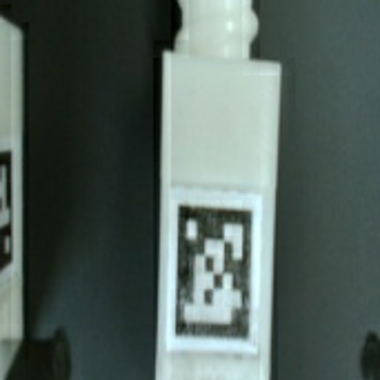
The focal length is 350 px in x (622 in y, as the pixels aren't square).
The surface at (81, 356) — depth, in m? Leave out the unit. 0.119
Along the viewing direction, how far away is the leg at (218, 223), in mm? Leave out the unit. 88
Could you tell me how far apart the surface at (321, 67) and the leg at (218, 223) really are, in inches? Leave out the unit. 2.3
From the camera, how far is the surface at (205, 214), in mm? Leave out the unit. 88
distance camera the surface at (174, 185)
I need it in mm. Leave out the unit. 87
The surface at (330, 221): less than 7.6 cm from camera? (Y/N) N
